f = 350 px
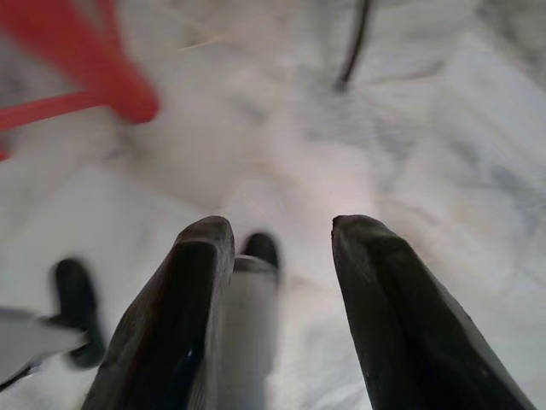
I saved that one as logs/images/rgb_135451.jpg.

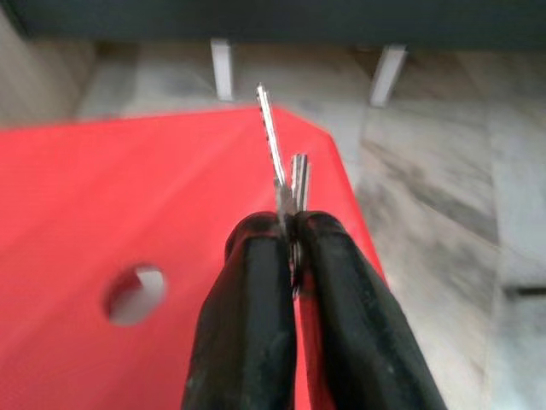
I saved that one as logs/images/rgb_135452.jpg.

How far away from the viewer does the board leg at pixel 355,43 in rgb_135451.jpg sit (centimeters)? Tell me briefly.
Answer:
Estimated at 53.1 cm.
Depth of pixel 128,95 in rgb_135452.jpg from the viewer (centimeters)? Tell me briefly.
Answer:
86.2 cm.
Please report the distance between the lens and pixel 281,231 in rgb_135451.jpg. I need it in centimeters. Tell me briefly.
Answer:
Its depth is about 60.1 cm.
